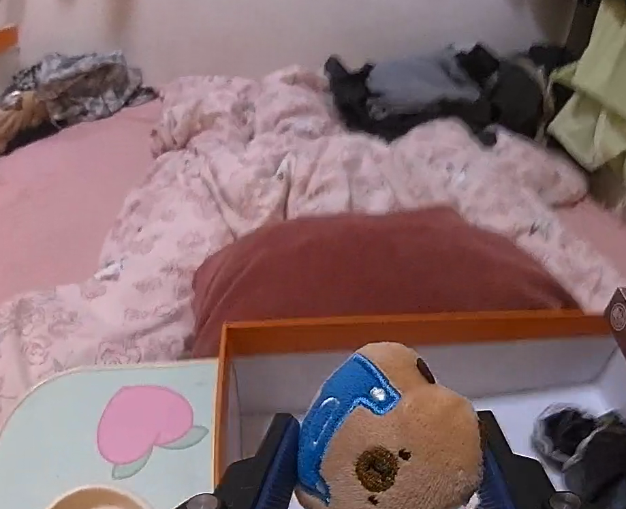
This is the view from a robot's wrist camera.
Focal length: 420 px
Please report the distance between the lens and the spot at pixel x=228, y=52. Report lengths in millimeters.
1176 millimeters
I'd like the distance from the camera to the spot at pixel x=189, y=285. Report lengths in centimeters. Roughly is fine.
43 centimeters
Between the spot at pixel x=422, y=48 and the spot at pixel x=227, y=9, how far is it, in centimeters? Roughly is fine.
61 centimeters
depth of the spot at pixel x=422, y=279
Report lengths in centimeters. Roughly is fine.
29 centimeters
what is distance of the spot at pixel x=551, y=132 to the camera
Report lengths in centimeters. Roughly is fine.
100 centimeters
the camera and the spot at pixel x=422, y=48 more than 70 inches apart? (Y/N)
N
